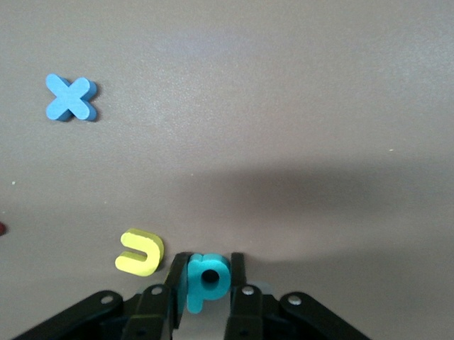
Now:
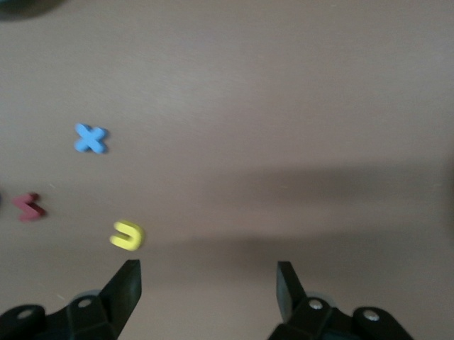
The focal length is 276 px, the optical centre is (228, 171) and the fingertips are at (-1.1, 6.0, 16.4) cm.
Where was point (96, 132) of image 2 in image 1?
[80, 86]
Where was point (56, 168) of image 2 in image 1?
[20, 152]
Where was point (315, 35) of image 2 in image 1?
out of view
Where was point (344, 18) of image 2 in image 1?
out of view
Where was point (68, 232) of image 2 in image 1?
[47, 256]
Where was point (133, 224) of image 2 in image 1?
[149, 234]
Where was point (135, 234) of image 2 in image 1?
[152, 250]
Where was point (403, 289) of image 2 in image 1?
out of view
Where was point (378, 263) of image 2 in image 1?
out of view
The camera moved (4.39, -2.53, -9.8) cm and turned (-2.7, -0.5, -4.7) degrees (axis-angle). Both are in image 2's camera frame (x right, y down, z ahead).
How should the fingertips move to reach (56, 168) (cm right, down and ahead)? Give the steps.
Match in image 1: (20, 152)
Lens distortion: small
Without the rotation = (20, 152) rotated by (2.7, 0.5, 4.7) degrees = (25, 122)
Shift in y = 122 - 168 = -46 px
Pixels from centre = 122 - 171 = -49 px
Depth = (focal length * move down - pixels from centre * move ahead) / shift = (276 * (-2.53) - (-49) * (-9.8)) / (-46) = (-698.28 - 480.2) / (-46) = -1178.48 / (-46) = 25.6 cm
Right of the camera: about -16.2 cm
Down from the camera: about -0.2 cm
Offset = (right, down, depth) - fingertips = (-16.2, -0.2, 25.6) - (-1.1, 6.0, 16.4) = (-15.1, -6.2, 9.2) cm
Would the fingertips close on that exact spot? no
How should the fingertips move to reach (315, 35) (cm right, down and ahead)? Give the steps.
Match in image 1: out of view, so can't triangulate
Depth: about 21.9 cm
Right of the camera: about 6.9 cm
Down from the camera: about -11.0 cm
Offset = (right, down, depth) - fingertips = (6.9, -11.0, 21.9) - (-1.1, 6.0, 16.4) = (8.0, -17.0, 5.5) cm
Would the fingertips close on that exact spot? no
